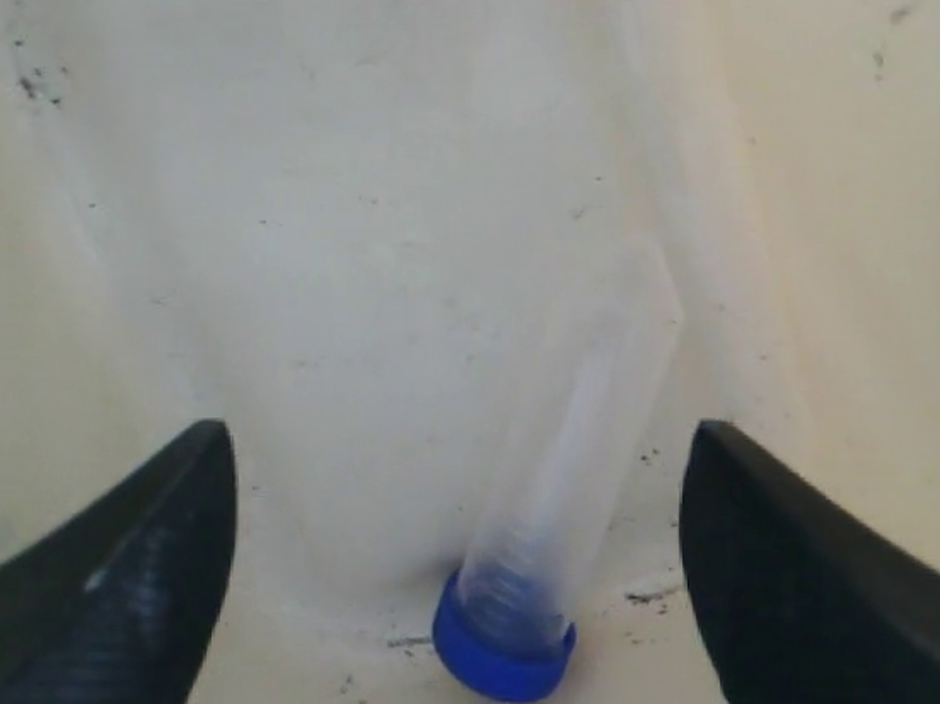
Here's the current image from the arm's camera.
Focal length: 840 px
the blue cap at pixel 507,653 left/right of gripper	Right.
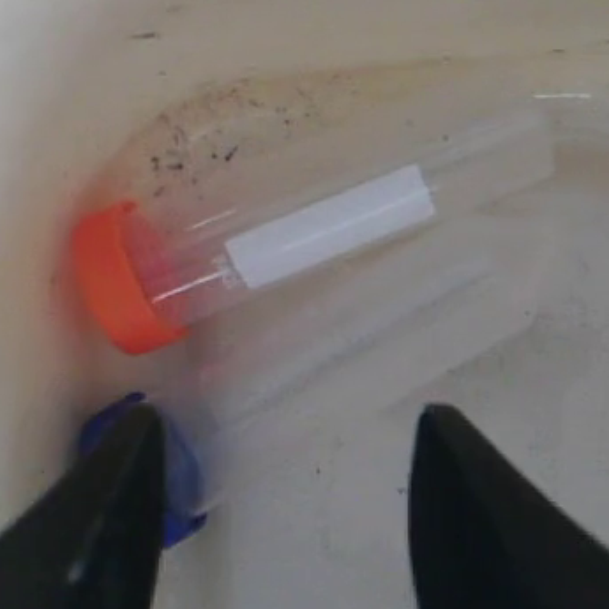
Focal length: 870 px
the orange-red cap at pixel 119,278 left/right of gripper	Left.
